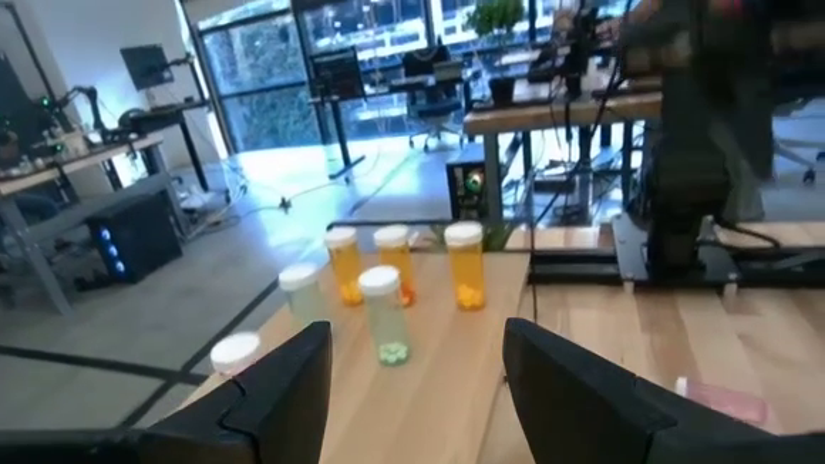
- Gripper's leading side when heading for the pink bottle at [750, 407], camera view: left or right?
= right
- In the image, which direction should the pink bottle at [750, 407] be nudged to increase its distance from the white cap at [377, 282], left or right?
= right
